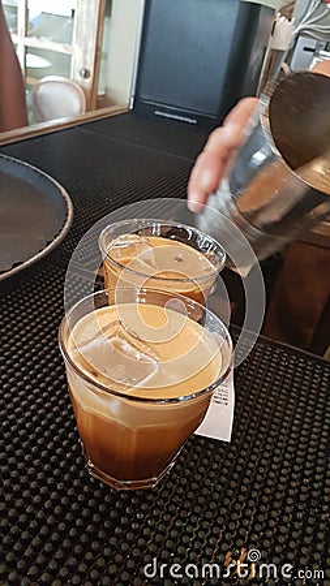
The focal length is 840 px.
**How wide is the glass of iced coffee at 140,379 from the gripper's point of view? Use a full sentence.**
The physical width of the glass of iced coffee at 140,379 comes out to 7.4 centimeters.

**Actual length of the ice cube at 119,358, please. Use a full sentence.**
The overall length of the ice cube at 119,358 works out to 3.9 centimeters.

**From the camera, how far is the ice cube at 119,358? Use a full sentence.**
From the viewpoint of this photo, the ice cube at 119,358 is 41.4 centimeters away.

